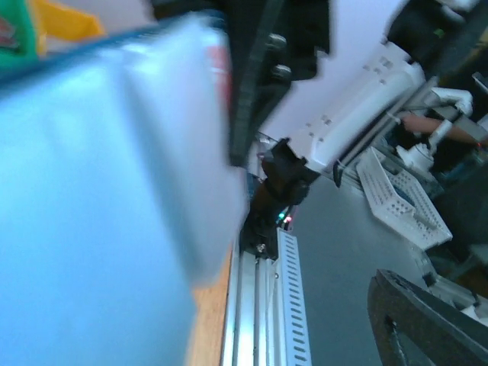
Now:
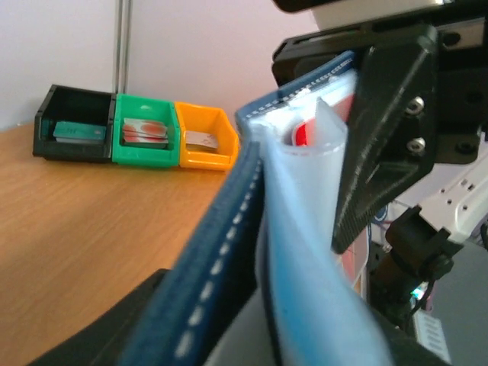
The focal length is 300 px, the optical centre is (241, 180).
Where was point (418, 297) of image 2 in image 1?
[283, 220]
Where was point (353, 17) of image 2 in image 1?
out of view
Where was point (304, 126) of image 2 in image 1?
moved
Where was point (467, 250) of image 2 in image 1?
[322, 183]
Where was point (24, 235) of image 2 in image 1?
out of view
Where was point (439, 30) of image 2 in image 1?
out of view
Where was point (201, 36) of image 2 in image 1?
out of view
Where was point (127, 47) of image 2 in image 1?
out of view
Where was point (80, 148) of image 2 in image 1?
out of view
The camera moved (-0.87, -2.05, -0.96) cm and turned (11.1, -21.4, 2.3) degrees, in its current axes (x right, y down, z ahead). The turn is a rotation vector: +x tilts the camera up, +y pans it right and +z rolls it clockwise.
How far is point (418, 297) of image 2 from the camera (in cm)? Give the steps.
In image 1: (283, 220)
Lens distortion: small
Corrected for the turn = (283, 220) rotated by (-11.1, 21.4, -2.3) degrees = (419, 288)
Parallax in y = 288 - 297 = -9 px, too small to triangulate
Depth by eye ≈ 47.5 cm
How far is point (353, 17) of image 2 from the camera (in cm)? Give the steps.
In image 1: out of view, so can't triangulate
Depth by eye ≈ 13.6 cm
